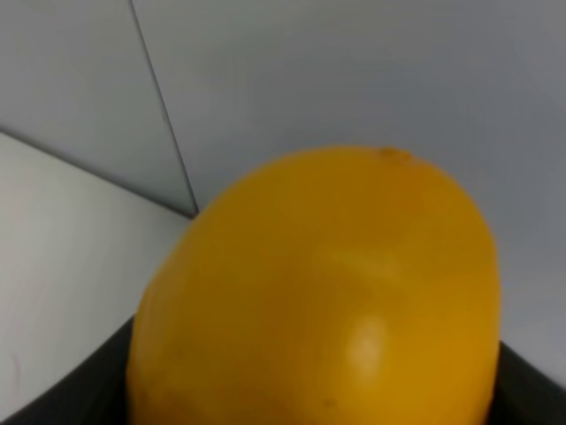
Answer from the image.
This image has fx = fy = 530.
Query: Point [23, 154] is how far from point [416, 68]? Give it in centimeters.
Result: 41.0 cm
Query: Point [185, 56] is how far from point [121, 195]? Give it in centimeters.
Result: 22.2 cm
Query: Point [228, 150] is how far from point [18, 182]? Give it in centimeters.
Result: 24.9 cm
